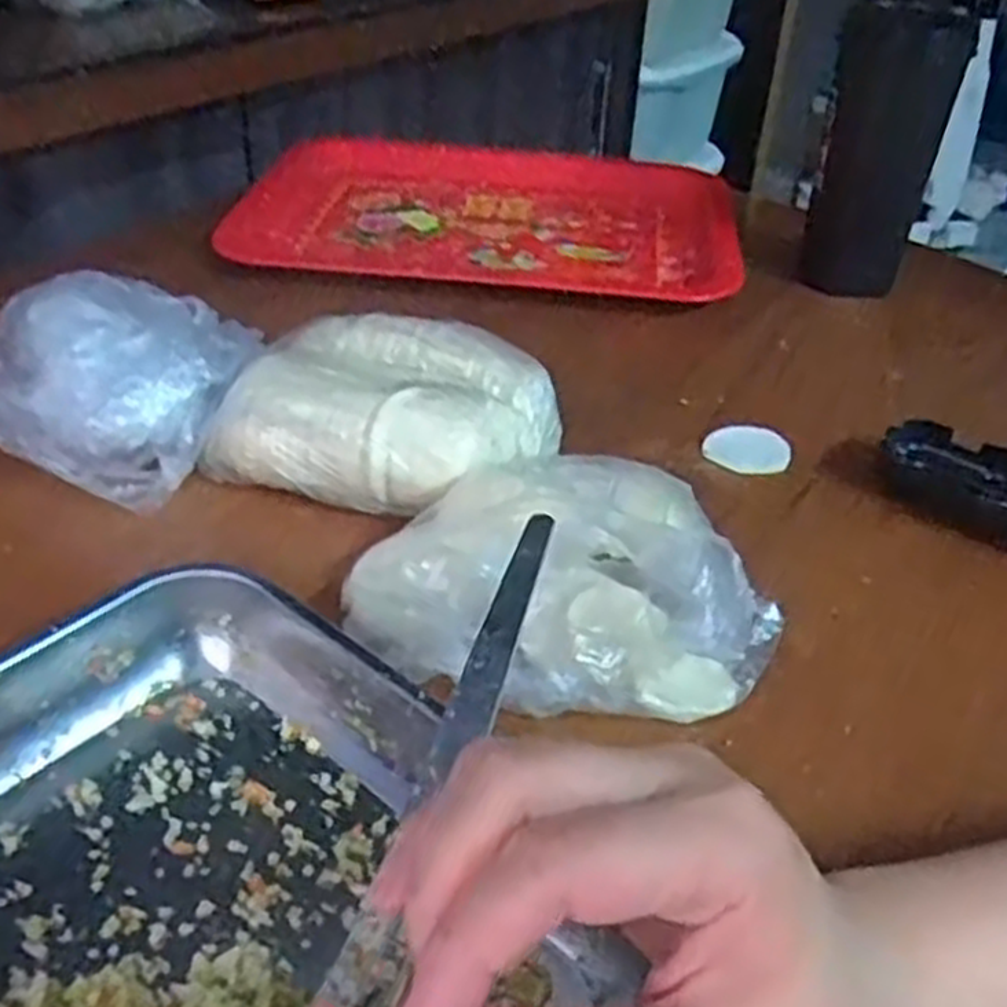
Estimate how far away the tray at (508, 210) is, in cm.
81.6
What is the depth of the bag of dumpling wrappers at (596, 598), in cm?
44.0
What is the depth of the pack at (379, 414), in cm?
52.9
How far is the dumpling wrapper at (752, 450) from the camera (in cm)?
57.2
